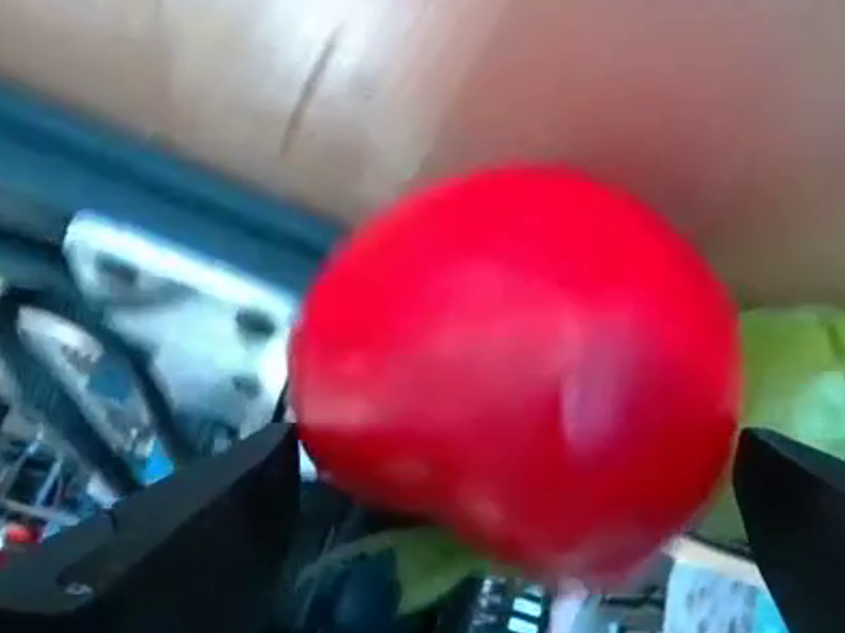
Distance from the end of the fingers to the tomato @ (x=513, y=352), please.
28 millimeters.
